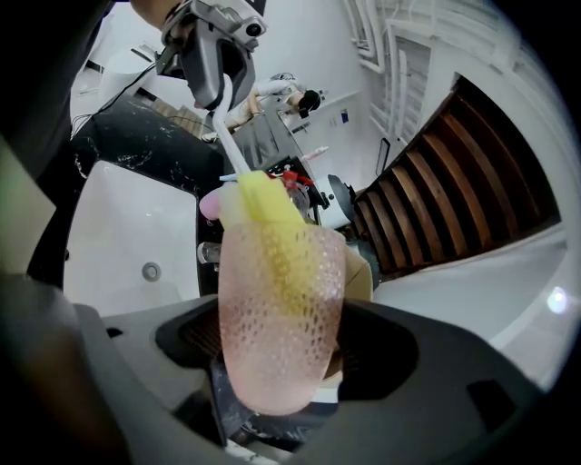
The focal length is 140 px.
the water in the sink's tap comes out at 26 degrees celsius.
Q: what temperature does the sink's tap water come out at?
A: it comes out at 26 degrees celsius.
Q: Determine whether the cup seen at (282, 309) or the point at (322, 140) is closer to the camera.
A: The cup seen at (282, 309)
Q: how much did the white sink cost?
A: i can't tell the sink's price from a photo.
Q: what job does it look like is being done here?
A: cleaning a cup
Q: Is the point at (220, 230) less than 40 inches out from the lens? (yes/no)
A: Yes
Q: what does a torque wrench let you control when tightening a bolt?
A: how much torque is applied
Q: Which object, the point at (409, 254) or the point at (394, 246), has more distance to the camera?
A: The point at (394, 246)
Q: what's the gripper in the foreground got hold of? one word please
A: cup
